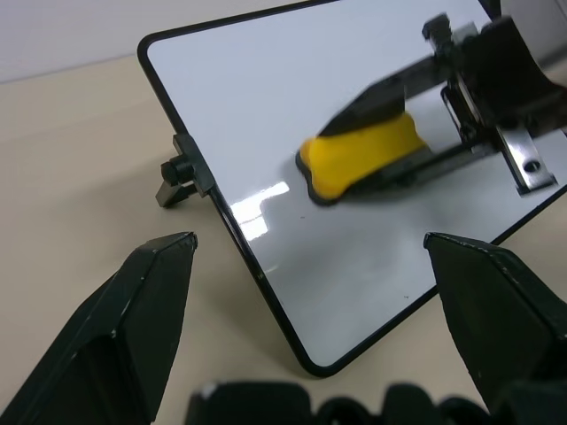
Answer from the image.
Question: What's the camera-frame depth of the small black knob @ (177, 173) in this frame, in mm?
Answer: It's about 166 millimetres away.

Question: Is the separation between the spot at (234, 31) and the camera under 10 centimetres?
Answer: No

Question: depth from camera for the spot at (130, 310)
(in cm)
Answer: 6.3 centimetres, roughly.

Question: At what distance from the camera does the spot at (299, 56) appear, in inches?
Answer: The spot at (299, 56) sits about 8.3 inches away.

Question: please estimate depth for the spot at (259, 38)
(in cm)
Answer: 20.5 centimetres from the camera.

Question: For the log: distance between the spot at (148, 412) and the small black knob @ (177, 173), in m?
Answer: Close to 0.116 metres.

